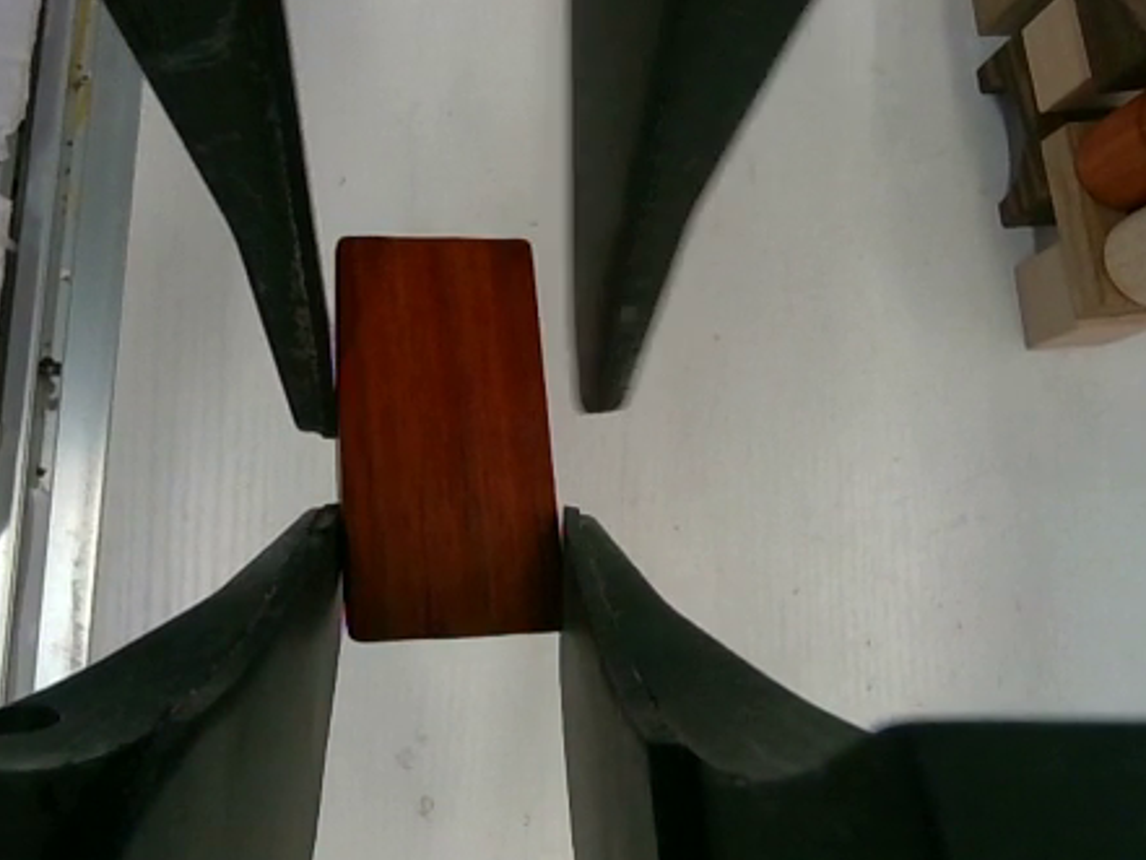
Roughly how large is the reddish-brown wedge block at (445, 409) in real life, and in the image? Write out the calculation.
Real span ~ 5.8 cm
Edges: (438, 239), (455, 634)
Span in pixels = sqrt((455 - 438)**2 + (634 - 239)**2) = 395 px
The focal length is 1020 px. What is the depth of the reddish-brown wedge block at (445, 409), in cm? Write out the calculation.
Depth = focal length * real span / span in pixels = 1020 * 5.8 / 395 = 15.0 cm
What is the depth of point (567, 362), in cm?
33.7
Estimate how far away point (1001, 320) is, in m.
0.347
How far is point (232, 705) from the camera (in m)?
0.083
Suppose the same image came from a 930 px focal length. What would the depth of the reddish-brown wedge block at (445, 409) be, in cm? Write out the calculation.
Depth = focal length * real span / span in pixels = 930 * 5.8 / 395 = 13.7 cm
